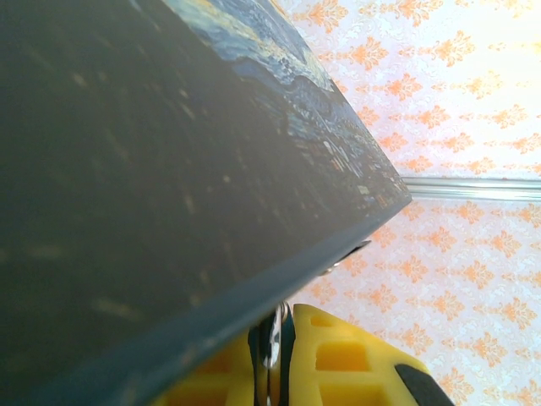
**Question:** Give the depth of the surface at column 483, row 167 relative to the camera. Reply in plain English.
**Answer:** The depth of the surface at column 483, row 167 is 0.705 meters.

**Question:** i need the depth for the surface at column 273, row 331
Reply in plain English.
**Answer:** Relative to the camera, the surface at column 273, row 331 sits at a depth of 0.075 meters.

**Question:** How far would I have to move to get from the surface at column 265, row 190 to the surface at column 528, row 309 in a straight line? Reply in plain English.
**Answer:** The distance separating the surface at column 265, row 190 and the surface at column 528, row 309 is roughly 0.778 meters.

